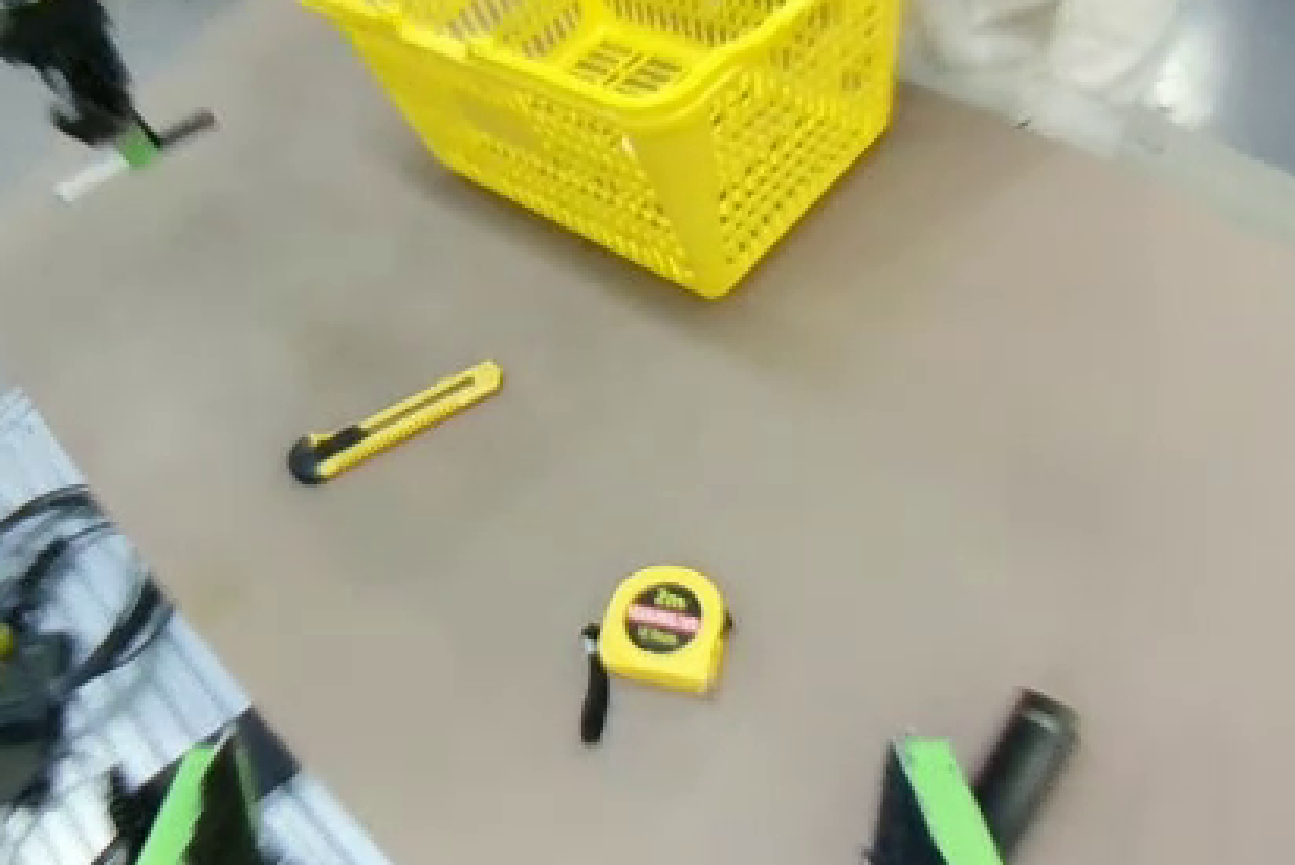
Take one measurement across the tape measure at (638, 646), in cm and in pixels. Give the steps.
True size ≈ 7.4 cm
Endpoints: (589, 669), (724, 608)
Apparent size = √((724 − 589)² + (669 − 608)²) = 148 px
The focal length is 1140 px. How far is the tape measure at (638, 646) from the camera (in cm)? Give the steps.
Depth = focal length × true size / apparent size = 1140 × 7.4 / 148 = 57.0 cm
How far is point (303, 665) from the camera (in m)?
0.619
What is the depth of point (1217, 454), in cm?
52.8
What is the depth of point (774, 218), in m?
0.659
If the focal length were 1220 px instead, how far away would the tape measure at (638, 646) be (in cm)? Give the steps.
Depth = focal length × true size / apparent size = 1220 × 7.4 / 148 = 61.0 cm
